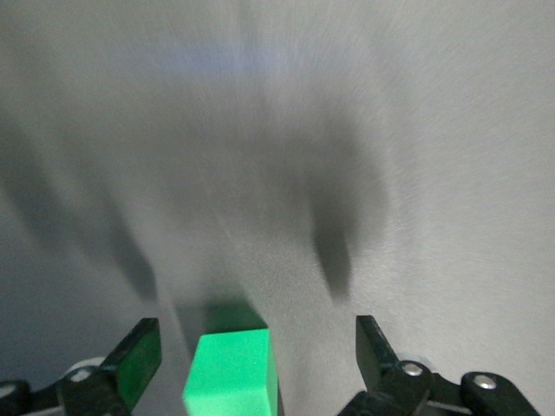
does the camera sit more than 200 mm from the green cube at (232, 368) No
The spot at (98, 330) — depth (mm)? About 178 mm
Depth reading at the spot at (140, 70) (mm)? About 129 mm
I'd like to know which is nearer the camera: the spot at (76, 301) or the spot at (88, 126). The spot at (88, 126)
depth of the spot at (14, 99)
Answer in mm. About 135 mm
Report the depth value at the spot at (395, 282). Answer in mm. About 161 mm
